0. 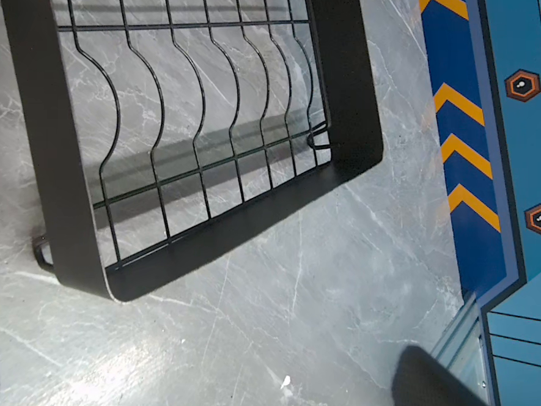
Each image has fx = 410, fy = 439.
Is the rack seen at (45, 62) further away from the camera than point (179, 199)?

no

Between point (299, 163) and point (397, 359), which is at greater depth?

point (397, 359)

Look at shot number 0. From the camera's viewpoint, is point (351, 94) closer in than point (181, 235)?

no

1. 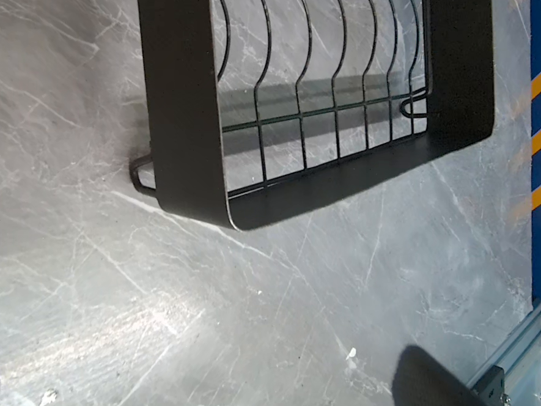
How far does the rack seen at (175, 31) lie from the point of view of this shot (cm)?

about 14.7 centimetres

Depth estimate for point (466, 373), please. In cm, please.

about 55.1 centimetres

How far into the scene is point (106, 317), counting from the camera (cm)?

about 20.2 centimetres

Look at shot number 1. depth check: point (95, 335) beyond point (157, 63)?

yes

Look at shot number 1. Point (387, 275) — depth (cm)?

about 40.0 centimetres

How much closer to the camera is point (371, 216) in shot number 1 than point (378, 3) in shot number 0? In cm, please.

17.9 centimetres

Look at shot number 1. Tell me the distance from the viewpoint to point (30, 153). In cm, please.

about 16.3 centimetres

